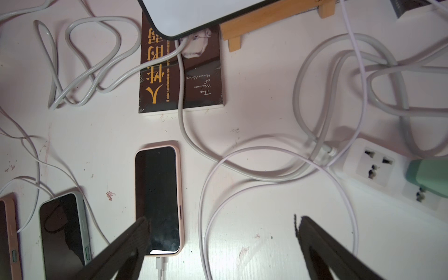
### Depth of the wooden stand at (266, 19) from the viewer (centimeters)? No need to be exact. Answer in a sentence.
The depth is 22 centimetres.

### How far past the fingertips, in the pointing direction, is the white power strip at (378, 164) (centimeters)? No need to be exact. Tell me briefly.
Around 9 centimetres forward.

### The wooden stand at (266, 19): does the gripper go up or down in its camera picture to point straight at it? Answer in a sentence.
Move up in the image.

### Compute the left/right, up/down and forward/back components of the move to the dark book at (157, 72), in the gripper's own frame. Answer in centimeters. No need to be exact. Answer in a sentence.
It's 11 centimetres left, 6 centimetres up and 23 centimetres forward in the gripper's frame.

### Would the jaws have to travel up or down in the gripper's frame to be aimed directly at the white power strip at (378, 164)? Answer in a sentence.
Shift down.

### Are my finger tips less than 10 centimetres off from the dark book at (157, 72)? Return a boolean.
False

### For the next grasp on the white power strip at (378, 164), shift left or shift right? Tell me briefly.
Right.

